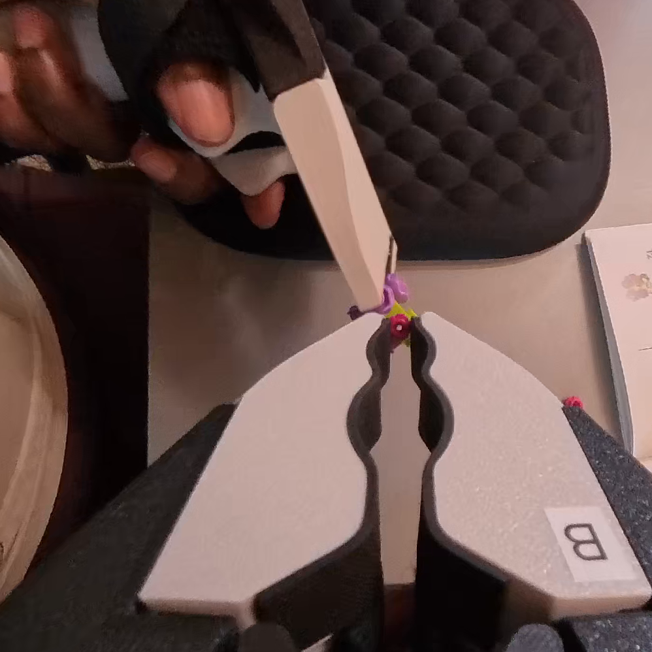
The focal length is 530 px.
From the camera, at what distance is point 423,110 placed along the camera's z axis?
208 millimetres

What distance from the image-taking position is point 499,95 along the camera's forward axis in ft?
0.687

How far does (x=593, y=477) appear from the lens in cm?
7.4

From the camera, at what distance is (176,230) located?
221 mm

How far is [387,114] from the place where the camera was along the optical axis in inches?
8.21

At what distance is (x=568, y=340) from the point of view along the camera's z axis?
0.210 meters

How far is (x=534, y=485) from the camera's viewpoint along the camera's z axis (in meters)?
0.074

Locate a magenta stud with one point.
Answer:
(398,326)
